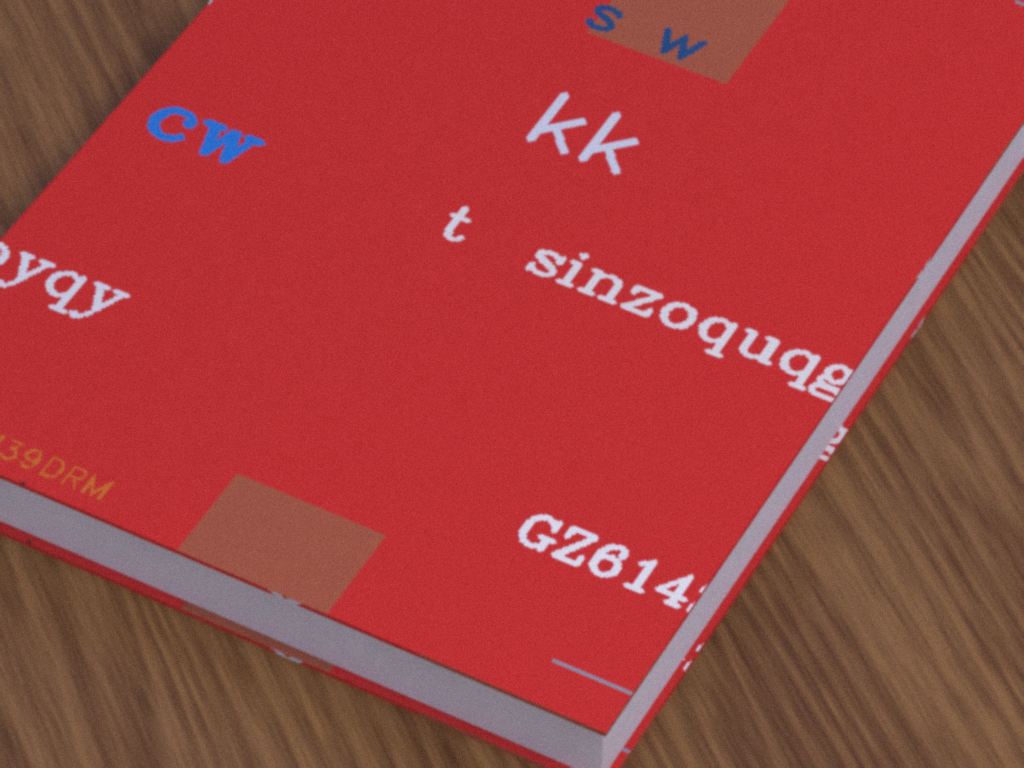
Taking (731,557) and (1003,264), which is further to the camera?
(1003,264)

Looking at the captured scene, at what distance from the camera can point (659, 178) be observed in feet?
2.836

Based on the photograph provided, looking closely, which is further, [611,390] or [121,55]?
[121,55]

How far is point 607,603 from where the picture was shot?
2.602 feet

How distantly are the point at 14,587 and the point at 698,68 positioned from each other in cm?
17.0

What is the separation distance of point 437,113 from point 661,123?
0.042 metres

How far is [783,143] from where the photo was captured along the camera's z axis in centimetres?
87.1

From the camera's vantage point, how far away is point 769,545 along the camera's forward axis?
0.823 meters

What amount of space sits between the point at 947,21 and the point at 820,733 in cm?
16.6

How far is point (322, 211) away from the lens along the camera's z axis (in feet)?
2.814

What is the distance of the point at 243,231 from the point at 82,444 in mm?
59

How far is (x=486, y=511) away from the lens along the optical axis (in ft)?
2.649

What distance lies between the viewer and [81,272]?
33.33 inches

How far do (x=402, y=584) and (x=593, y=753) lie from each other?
0.045 meters

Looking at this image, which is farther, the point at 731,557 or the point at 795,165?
the point at 795,165

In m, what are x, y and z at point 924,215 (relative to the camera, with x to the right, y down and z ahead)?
(0.076, -0.031, 0.858)

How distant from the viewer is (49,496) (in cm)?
80.9

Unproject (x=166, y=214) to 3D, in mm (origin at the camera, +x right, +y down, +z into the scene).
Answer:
(-64, -31, 857)

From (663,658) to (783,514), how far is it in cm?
4.7

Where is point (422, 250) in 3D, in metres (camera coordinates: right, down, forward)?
(-0.016, -0.024, 0.851)

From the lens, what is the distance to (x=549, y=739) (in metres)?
0.787
